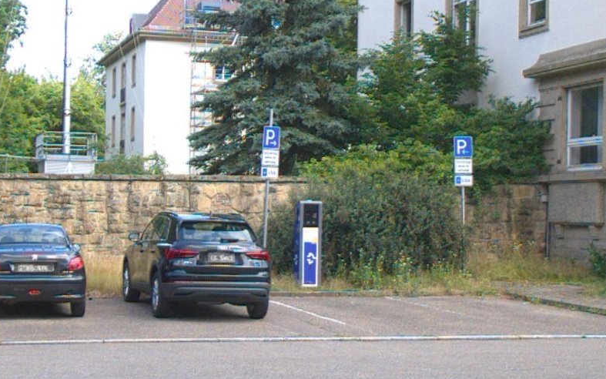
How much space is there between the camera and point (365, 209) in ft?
83.2

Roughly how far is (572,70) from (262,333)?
569 inches

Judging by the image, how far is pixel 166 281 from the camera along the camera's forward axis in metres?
19.1

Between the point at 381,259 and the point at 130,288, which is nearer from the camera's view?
the point at 130,288

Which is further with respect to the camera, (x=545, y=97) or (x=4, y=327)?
(x=545, y=97)

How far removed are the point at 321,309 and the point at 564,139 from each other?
426 inches

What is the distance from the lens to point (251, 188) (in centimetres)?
2760

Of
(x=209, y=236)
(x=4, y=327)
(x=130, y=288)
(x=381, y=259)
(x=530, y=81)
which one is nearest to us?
(x=4, y=327)

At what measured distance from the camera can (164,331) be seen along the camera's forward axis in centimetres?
1717

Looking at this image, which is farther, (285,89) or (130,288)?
(285,89)

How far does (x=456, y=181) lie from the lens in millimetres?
26840

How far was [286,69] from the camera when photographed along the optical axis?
30287mm

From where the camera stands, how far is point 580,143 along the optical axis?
29.6 metres

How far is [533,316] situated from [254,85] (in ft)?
36.3

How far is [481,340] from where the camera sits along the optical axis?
16516 mm

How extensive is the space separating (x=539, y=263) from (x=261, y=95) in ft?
24.8

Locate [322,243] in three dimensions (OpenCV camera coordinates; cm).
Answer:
(39, 104, 2522)

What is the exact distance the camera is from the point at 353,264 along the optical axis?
25505 millimetres

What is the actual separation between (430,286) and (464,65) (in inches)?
333

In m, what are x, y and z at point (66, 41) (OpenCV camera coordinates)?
(-10.36, -6.16, 54.17)

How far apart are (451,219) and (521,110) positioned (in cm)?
497

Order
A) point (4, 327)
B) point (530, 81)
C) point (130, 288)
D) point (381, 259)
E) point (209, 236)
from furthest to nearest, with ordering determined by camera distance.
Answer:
point (530, 81), point (381, 259), point (130, 288), point (209, 236), point (4, 327)

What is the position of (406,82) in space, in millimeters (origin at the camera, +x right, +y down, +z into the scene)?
(2532, -2492, 30507)
